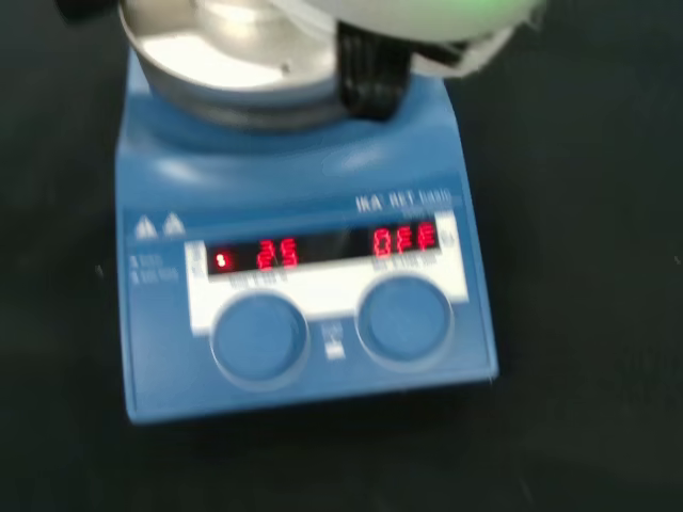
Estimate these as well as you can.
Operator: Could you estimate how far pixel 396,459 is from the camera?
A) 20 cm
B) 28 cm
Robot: B
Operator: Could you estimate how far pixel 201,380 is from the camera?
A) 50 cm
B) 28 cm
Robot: B
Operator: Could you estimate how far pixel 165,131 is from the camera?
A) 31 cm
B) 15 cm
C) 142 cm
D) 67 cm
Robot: A
